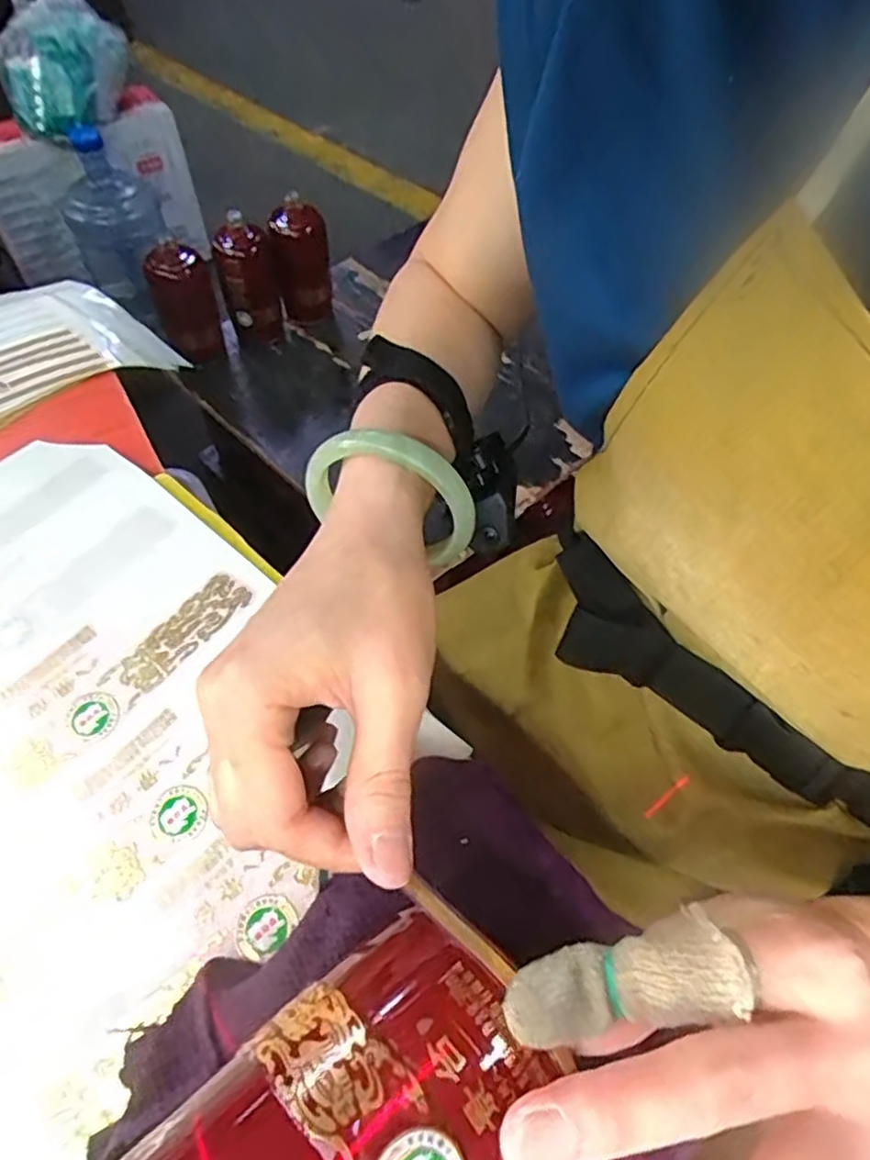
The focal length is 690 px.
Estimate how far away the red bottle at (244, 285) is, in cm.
104.3
